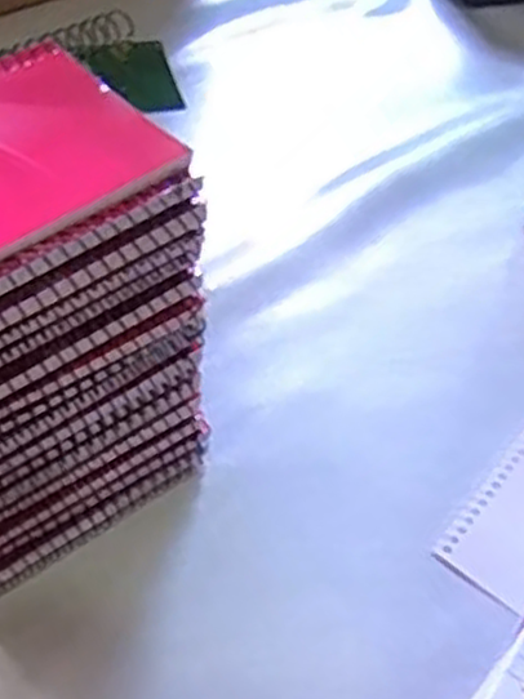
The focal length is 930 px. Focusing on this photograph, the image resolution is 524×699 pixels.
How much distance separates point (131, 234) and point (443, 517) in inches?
8.47

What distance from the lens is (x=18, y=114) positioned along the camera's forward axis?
0.304 m

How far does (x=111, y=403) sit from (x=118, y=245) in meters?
0.083

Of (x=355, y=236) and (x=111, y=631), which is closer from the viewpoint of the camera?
(x=111, y=631)

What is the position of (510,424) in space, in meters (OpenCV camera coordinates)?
(0.121, 0.036, 0.471)

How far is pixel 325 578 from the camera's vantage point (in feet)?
1.335

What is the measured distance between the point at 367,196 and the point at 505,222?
8.2 centimetres

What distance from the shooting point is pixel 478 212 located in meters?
0.563

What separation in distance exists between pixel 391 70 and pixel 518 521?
1.377 feet

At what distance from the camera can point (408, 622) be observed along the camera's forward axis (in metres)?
0.400

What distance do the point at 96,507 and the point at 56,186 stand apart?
0.147 metres

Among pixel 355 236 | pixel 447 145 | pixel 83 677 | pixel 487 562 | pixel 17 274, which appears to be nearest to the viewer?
pixel 17 274

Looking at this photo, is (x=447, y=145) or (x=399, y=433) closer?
(x=399, y=433)

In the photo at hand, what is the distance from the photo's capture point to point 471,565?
0.418m

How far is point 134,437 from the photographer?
0.384 m

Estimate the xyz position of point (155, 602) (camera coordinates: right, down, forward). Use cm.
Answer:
(-4.4, 10.3, 38.6)

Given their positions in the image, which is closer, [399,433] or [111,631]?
[111,631]

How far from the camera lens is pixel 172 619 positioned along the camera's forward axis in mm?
384

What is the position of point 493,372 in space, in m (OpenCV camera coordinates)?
(0.119, 0.011, 0.493)

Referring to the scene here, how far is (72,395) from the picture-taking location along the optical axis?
1.094 ft

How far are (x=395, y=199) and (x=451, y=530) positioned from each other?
0.219 metres

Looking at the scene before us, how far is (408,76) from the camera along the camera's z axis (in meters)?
0.735

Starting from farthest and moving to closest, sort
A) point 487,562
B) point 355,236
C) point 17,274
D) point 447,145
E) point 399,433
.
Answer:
1. point 447,145
2. point 355,236
3. point 399,433
4. point 487,562
5. point 17,274
